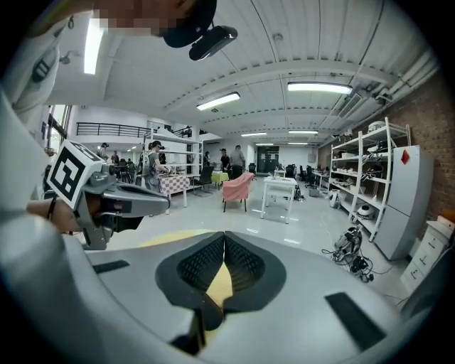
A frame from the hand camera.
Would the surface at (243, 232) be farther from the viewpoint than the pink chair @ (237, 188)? No
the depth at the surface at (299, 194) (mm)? 3088 mm
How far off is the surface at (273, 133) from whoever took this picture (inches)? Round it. 192 in
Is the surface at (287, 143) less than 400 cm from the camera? No
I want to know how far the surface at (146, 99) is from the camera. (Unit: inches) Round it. 85 in
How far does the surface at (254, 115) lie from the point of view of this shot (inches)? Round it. 132 in
